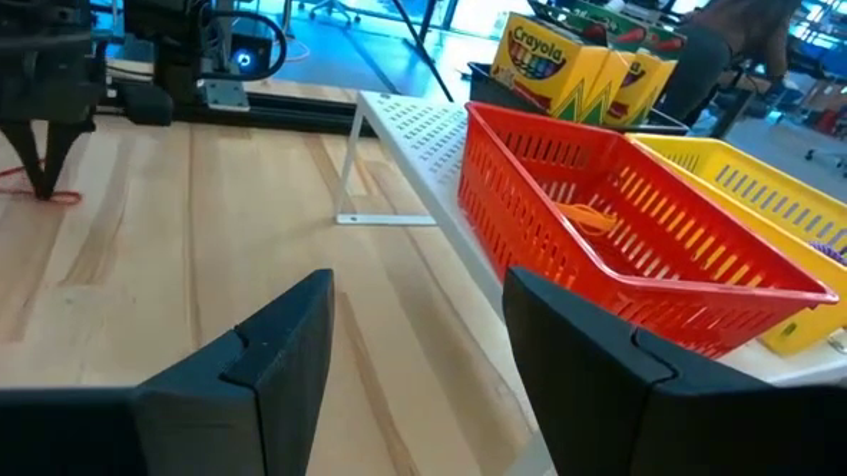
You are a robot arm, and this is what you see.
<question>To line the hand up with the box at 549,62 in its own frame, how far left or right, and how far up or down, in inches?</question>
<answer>3.8 in to the right / 1.7 in up</answer>
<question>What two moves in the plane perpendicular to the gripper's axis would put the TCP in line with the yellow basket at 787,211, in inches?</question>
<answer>10.0 in to the right / 1.9 in down</answer>
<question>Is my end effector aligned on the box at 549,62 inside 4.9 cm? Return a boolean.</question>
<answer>False</answer>
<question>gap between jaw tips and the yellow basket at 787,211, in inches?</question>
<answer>About 12.7 in</answer>
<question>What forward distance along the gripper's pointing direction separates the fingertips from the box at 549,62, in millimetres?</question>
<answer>About 230 mm</answer>
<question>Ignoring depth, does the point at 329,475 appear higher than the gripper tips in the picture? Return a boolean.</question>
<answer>False</answer>
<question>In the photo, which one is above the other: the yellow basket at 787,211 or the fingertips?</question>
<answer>The yellow basket at 787,211</answer>
